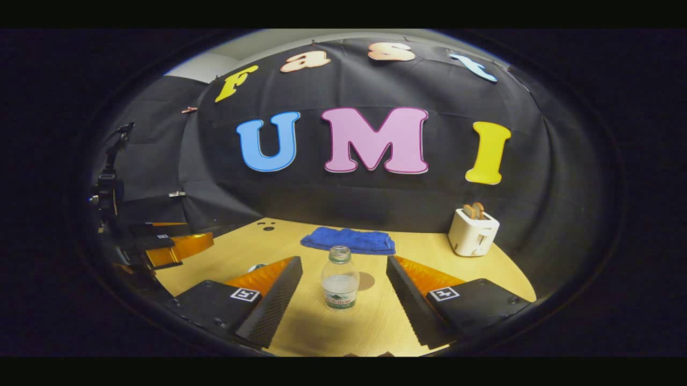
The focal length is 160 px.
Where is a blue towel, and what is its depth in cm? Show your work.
Pixel: (371, 243)
Edge pixels: (306, 236), (394, 245)
Span in pixels = sqrt((394 - 306)^2 + (245 - 236)^2) = 88 px
True span ≈ 35.3 cm
Distance = focal length * true span / span in pixels = 160 * 35.3 / 88 = 64.2 cm
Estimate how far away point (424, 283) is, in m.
0.088
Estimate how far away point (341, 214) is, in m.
0.736
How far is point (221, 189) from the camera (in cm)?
63.9
